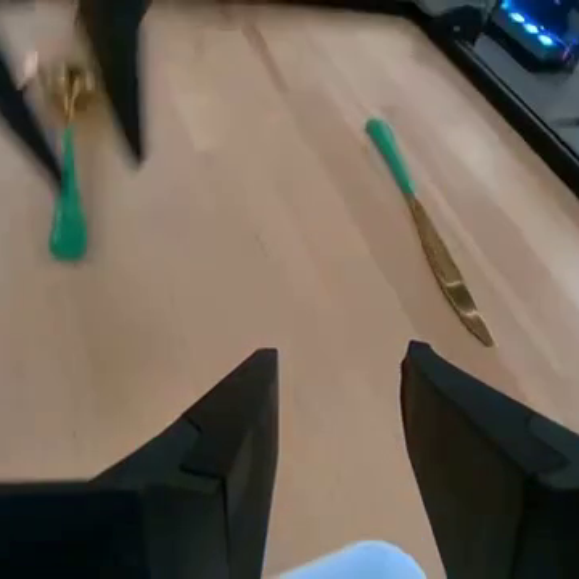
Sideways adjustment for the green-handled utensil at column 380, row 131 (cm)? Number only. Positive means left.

-6.6

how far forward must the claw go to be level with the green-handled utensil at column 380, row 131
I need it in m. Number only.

0.385

